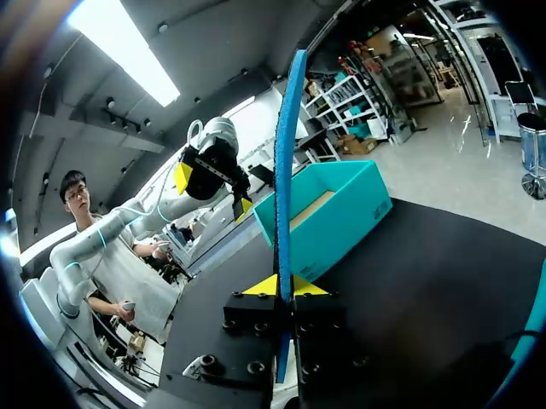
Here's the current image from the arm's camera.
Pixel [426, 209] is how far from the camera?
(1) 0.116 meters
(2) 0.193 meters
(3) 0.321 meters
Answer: 3
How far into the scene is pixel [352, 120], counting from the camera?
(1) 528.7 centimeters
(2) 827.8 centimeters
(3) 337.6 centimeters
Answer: 3
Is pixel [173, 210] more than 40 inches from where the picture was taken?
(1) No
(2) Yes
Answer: 1
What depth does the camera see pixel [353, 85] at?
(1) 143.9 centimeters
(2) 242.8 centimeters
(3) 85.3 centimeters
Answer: 2
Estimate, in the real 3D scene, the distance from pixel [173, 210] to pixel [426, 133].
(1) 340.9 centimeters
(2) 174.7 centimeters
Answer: 1
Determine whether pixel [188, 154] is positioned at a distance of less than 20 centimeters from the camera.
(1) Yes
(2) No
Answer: 2
